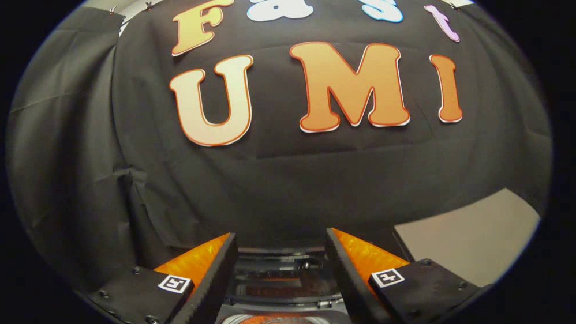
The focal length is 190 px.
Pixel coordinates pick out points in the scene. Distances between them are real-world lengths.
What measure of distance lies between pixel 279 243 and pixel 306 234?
117 millimetres

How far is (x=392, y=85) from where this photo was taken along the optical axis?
494mm

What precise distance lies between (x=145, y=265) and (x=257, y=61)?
3.532ft

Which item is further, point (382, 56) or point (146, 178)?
point (146, 178)

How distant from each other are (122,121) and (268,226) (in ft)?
2.616

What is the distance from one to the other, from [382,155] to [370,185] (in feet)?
0.386

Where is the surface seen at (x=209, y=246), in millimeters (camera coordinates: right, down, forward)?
(-56, 71, 116)

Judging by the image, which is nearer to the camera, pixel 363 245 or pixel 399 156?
pixel 363 245

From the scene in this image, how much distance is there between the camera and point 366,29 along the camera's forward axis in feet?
1.509

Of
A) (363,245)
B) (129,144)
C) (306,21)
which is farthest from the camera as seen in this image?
(129,144)

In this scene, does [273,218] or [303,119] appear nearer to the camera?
[303,119]

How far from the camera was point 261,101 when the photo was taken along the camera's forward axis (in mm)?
545

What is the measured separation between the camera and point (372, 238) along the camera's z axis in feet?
2.092

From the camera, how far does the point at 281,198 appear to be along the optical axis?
620 millimetres

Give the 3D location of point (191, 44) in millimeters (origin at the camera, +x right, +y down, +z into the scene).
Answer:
(-362, -515, 515)

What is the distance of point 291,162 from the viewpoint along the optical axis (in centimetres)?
58.4

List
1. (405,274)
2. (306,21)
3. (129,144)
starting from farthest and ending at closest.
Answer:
(129,144) > (306,21) > (405,274)

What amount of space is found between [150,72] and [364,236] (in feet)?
3.786

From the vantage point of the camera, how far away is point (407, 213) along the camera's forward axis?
59.8 cm

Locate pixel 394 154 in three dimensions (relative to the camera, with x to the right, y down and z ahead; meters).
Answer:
(0.348, -0.026, 0.549)

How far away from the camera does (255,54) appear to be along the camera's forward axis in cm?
51.3

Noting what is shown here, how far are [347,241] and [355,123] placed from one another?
19.01 inches

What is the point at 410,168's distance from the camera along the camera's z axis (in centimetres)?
55.6
